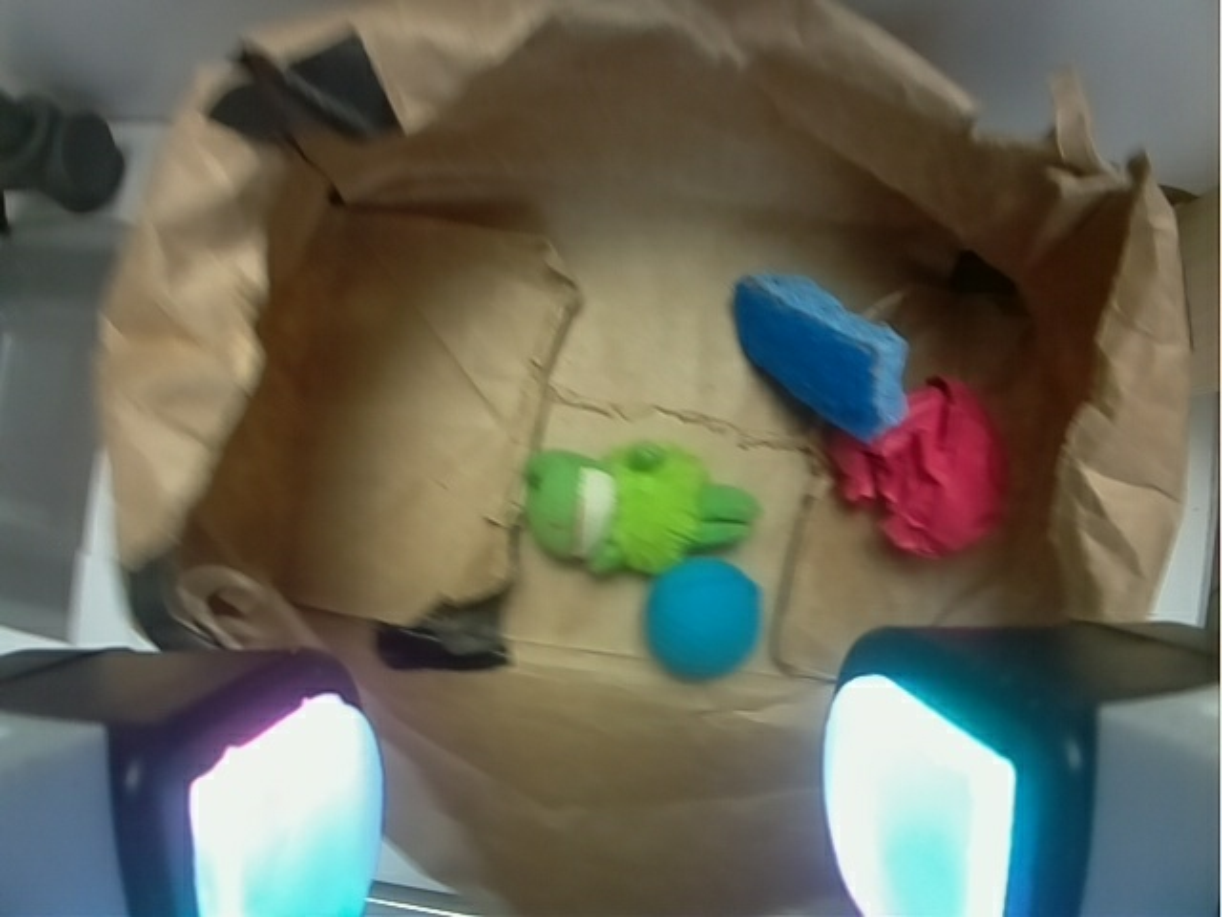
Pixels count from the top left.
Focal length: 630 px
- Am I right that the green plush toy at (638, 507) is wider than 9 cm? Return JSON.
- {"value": false}
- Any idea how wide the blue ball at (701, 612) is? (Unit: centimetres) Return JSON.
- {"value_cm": 3.8}
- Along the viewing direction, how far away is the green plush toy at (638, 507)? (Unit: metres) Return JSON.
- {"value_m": 0.208}
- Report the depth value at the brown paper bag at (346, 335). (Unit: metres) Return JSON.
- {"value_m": 0.241}
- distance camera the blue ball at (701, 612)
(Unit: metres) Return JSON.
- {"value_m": 0.207}
